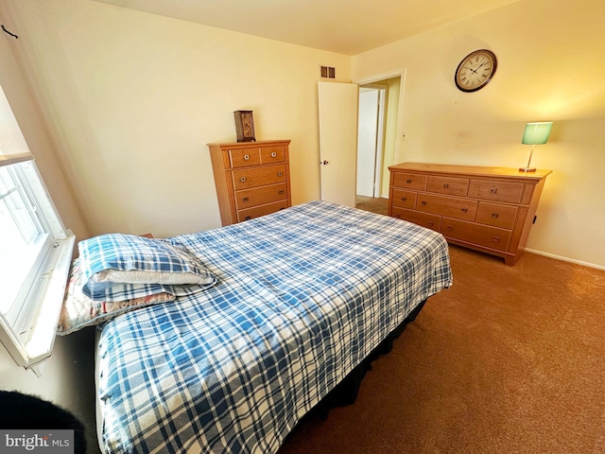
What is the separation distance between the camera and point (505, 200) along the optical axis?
7.67ft

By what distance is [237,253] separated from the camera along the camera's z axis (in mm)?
1494

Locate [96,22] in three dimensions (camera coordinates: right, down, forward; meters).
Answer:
(-1.70, -1.70, 2.02)

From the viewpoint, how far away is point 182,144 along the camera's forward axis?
2.63m

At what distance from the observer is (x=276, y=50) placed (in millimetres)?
3008

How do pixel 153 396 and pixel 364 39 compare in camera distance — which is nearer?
pixel 153 396

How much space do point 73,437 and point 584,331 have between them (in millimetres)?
2748

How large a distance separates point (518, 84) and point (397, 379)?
301 centimetres

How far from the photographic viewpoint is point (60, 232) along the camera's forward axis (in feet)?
5.21

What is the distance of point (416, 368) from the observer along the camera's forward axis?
1483mm

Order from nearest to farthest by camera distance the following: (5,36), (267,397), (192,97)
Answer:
(267,397) → (5,36) → (192,97)

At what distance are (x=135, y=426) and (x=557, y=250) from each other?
12.0ft

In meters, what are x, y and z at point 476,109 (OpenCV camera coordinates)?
(1.97, -1.33, 2.75)

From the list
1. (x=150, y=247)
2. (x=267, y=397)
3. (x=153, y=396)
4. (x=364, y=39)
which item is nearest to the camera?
(x=153, y=396)

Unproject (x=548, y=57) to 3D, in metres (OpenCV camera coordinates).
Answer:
(2.27, -1.56, 2.24)

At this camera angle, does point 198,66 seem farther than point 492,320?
Yes

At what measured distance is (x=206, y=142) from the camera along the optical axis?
277 centimetres

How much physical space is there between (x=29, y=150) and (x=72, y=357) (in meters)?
1.36

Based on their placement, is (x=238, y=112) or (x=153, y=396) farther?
(x=238, y=112)

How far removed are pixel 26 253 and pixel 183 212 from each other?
1625 millimetres

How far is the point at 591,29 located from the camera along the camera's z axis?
6.61 ft

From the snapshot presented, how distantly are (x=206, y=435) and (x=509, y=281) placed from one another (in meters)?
2.66

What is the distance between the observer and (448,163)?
3.11 m
